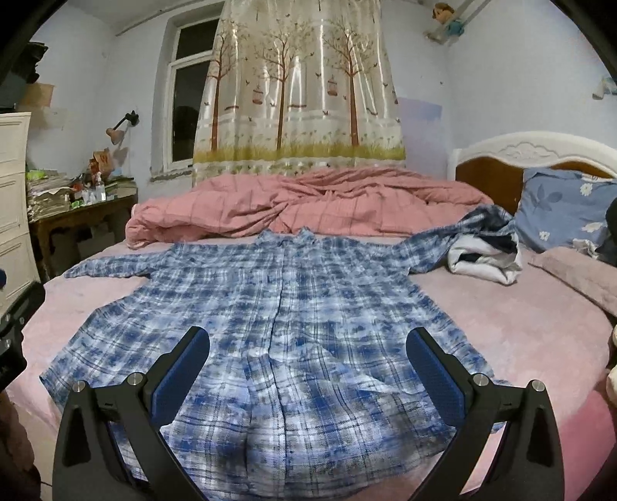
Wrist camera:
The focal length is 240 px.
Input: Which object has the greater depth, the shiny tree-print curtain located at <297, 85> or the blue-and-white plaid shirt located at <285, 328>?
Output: shiny tree-print curtain
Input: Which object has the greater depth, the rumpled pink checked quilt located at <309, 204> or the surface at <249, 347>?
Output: rumpled pink checked quilt located at <309, 204>
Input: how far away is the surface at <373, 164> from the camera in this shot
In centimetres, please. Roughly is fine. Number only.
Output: 137
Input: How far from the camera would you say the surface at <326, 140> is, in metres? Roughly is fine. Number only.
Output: 1.28
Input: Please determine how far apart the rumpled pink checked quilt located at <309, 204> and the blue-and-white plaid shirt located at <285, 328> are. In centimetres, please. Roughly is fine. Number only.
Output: 69
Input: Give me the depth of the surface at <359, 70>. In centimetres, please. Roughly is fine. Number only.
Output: 118
